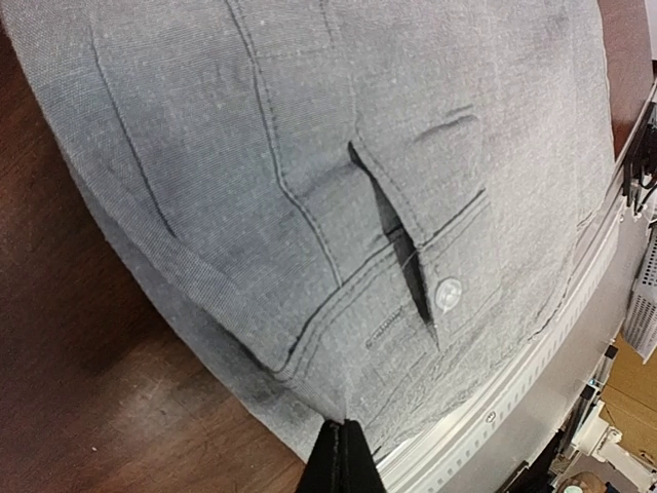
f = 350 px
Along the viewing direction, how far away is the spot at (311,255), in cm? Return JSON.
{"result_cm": 9.5}
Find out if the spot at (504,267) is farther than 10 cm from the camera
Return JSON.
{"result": true}
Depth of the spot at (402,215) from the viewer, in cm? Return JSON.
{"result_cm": 10.7}
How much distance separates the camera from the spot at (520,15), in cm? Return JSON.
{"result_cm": 12.1}
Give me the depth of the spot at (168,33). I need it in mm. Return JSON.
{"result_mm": 60}
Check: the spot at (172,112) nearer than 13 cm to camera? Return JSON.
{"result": true}
